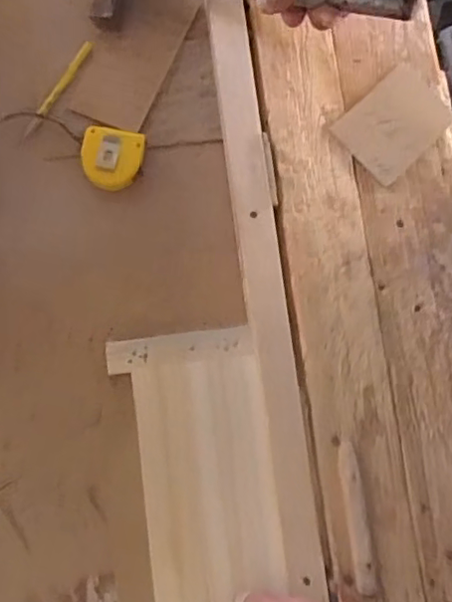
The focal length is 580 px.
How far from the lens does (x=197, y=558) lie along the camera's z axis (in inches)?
17.96

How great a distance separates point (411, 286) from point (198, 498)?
262 mm

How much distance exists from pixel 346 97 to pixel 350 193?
9.2cm

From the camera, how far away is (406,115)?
1.859ft

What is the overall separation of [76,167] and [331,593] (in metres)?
0.43

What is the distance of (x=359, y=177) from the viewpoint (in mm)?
544

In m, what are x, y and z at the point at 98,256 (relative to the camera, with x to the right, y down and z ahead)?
(-0.121, -0.040, 0.545)

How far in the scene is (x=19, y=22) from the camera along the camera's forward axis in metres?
0.58

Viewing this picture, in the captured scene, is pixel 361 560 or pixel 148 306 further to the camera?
pixel 148 306

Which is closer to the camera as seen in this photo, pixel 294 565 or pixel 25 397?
pixel 294 565

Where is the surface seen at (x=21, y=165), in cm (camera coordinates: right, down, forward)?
(-18.9, -12.3, 53.6)

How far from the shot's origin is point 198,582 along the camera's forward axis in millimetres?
452

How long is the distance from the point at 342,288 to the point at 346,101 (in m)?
0.17

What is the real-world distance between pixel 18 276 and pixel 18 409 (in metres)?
0.12

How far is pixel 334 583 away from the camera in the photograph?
463mm

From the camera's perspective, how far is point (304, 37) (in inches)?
21.87

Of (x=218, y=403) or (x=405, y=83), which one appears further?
(x=405, y=83)

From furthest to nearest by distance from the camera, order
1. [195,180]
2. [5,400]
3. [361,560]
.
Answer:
[195,180], [5,400], [361,560]

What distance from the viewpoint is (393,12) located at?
0.48 metres

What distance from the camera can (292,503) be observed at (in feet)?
1.54

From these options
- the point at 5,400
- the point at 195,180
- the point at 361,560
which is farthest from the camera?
the point at 195,180

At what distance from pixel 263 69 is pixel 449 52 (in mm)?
964

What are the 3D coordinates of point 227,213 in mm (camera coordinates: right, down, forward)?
(0, -80, 562)
